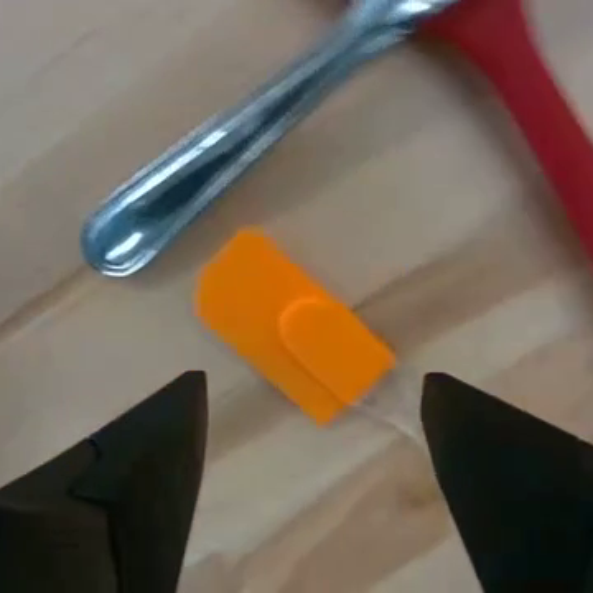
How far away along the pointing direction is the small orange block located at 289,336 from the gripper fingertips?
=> 4.5 cm
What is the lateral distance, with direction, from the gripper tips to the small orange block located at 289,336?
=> left: 0.4 cm
